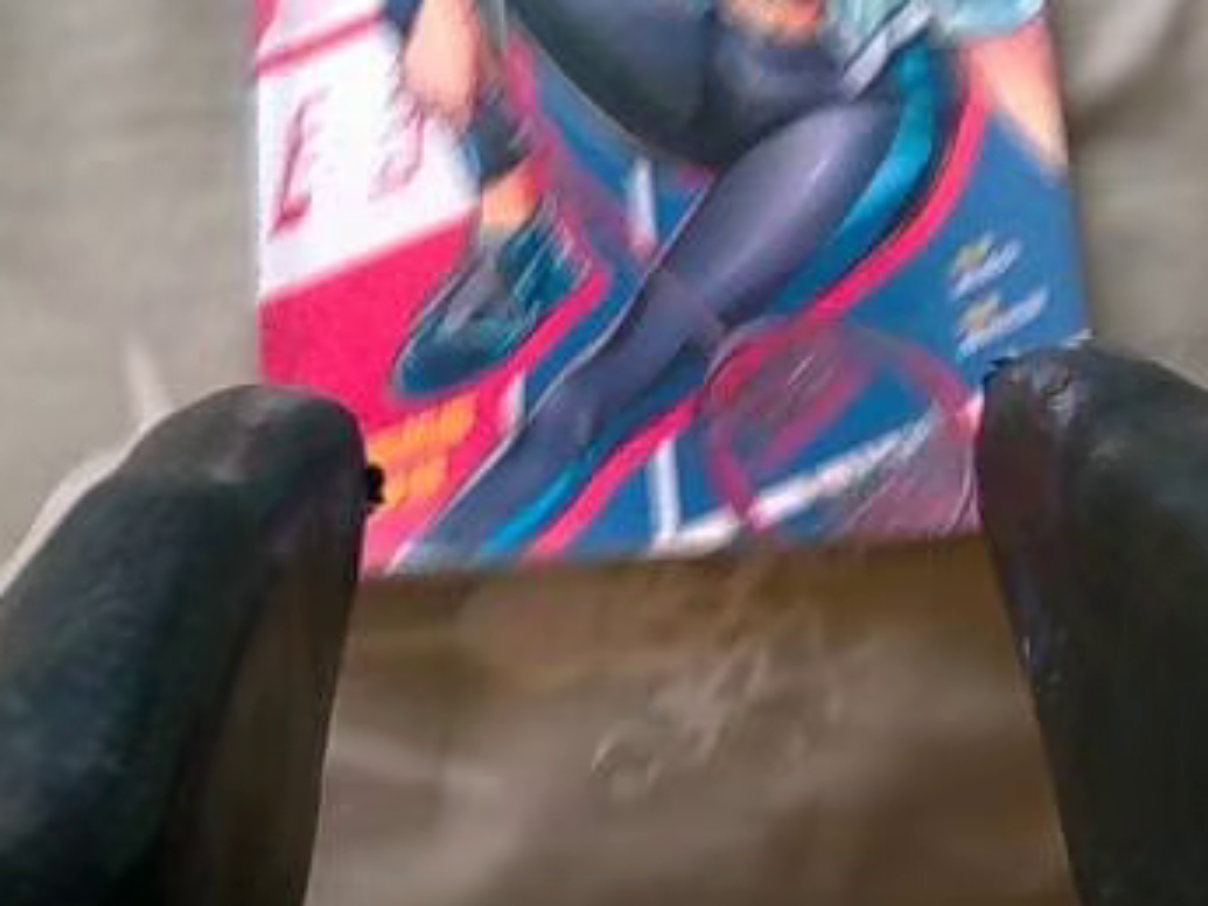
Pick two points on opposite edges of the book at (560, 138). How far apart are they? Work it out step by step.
Actual size ≈ 14.5 cm
Edge pixels: (256, 142), (1058, 133)
Apparent size = √((1058 - 256)² + (142 - 133)²) = 802 px
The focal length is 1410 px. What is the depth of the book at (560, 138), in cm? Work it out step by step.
Distance = focal length · actual size / apparent size = 1410 · 14.5 / 802 = 25.5 cm
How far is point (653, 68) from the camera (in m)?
0.25
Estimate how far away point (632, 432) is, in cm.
24.4
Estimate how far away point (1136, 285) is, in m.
0.25
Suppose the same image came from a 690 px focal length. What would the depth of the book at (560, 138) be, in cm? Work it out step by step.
Distance = focal length · actual size / apparent size = 690 · 14.5 / 802 = 12.5 cm
